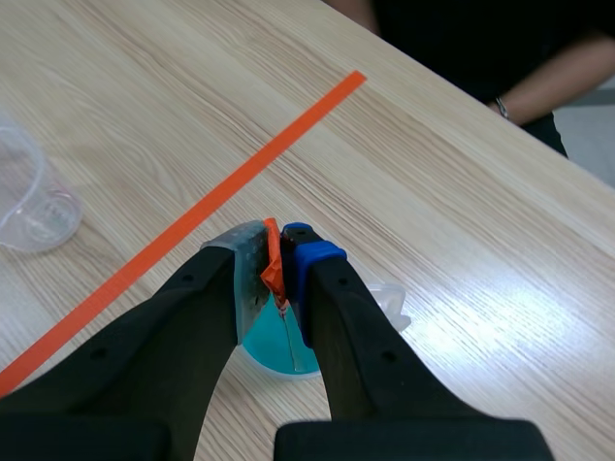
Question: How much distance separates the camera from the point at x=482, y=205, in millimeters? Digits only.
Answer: 389

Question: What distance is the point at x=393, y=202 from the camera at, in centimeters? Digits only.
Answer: 39.0

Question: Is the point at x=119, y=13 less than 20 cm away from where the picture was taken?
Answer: nope

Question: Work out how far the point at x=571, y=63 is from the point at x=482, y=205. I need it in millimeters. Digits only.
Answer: 316

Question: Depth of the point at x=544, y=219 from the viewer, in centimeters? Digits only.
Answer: 38.3

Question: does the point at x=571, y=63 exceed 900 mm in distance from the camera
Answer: nope

